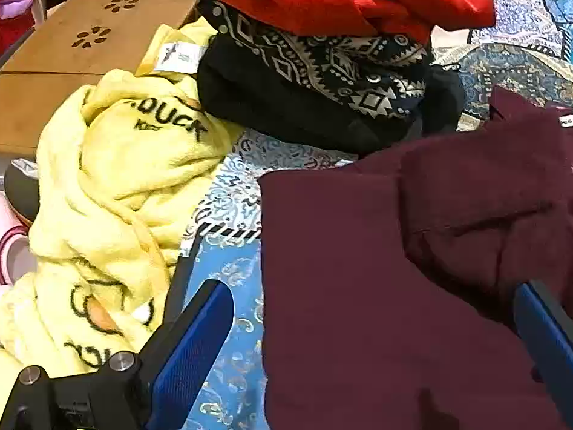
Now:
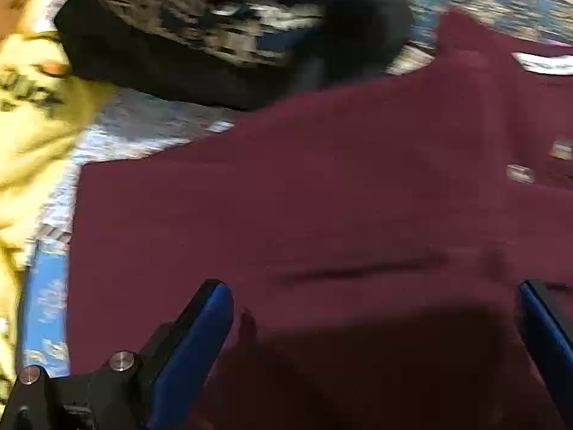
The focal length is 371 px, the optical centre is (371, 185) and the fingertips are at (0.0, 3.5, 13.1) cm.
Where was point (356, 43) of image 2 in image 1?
[439, 109]
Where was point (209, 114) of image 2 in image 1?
[328, 155]
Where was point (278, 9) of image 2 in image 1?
[405, 83]
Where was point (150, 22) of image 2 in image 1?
[309, 78]
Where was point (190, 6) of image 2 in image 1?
[347, 73]
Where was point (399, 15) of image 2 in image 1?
[459, 91]
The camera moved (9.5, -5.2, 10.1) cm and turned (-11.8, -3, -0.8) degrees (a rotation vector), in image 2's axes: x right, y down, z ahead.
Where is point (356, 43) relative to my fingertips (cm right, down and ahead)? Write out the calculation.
In image 1: (439, 109)
Lens distortion: small
Corrected for the turn = (439, 109) rotated by (11.8, 3, 0.8) degrees = (466, 24)
Disparity in x = 466 - 356 = 110 px
Pixels from centre = 466 - 371 = 95 px
Depth = (focal length × move right - pixels from centre × move ahead) / disparity = (371 × 9.5 - 95 × 10.1) / 110 = (3524.5 - 959.5) / 110 = 2565 / 110 = 23.3 cm
Right of the camera ≈ -1.0 cm
Down from the camera ≈ -9.4 cm
Offset = (right, down, depth) - fingertips = (-1.0, -9.4, 23.3) - (0.0, 3.5, 13.1) = (-1.0, -12.9, 10.2) cm
Is that point where the fingertips would close? no
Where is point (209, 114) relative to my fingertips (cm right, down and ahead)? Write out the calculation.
In image 1: (328, 155)
Lens distortion: too large to triangulate
Estimated depth ≈ 24.3 cm
Right of the camera ≈ -11.6 cm
Down from the camera ≈ -5.0 cm
Offset = (right, down, depth) - fingertips = (-11.6, -5.0, 24.3) - (0.0, 3.5, 13.1) = (-11.6, -8.5, 11.2) cm
Is that point where the fingertips would close? no
